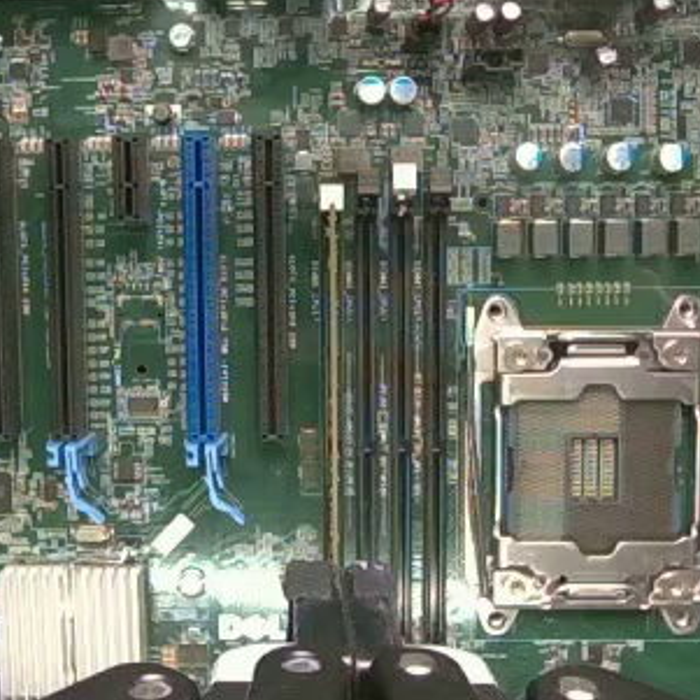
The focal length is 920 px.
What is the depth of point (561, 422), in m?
0.27
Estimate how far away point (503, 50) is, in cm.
25.7
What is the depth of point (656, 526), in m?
0.27
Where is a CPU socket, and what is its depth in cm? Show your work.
Pixel: (598, 459)
Endpoints: (597, 331), (597, 608)
Apparent size = 608 − 331 = 277 px
Physical size ≈ 8.3 cm
Distance from the camera = focal length × physical size / apparent size = 920 × 8.3 / 277 = 27.6 cm
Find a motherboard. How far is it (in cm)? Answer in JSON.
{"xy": [340, 273], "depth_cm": 27.2}
